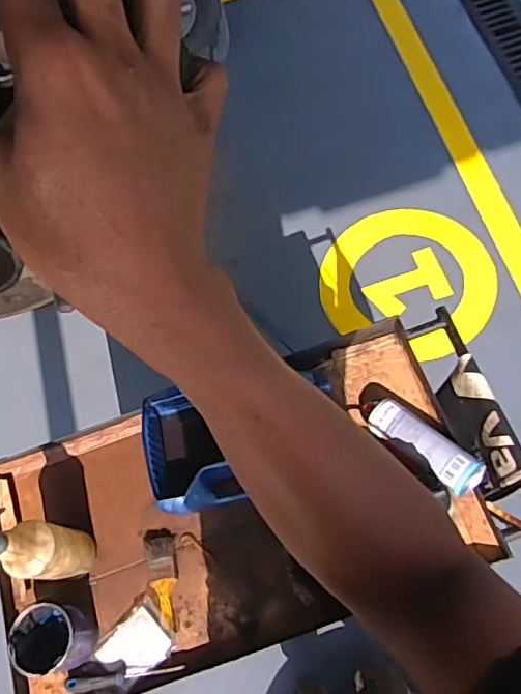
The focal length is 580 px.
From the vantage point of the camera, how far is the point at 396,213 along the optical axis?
2.080 m

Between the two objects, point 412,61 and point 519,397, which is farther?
point 412,61

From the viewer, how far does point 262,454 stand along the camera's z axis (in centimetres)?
29.2

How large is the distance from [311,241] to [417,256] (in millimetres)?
376

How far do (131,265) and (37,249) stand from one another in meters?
0.038

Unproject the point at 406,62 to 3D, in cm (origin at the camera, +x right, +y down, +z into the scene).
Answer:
(58.4, -112.3, 238.8)

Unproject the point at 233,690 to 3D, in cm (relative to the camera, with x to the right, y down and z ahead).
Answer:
(-7.7, 98.1, 158.2)

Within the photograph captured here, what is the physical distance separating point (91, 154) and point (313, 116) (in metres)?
2.229

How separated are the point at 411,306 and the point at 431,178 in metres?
0.513

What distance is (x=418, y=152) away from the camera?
216.8 centimetres

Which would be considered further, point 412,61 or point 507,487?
point 412,61

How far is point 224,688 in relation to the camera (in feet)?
5.192

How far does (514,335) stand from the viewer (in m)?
1.930

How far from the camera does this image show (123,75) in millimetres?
229

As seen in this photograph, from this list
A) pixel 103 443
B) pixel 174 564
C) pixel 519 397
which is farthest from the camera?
pixel 519 397

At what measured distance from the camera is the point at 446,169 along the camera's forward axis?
213.3cm

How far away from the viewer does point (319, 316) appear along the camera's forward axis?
6.591 feet

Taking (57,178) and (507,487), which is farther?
(507,487)

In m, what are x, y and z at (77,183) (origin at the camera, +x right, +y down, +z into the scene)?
(-0.068, -0.060, 0.223)

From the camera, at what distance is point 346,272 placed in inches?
80.48

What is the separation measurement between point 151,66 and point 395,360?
2.876ft

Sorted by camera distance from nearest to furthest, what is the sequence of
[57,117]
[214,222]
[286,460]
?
[57,117] → [286,460] → [214,222]

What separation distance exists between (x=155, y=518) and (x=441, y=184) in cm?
163.5
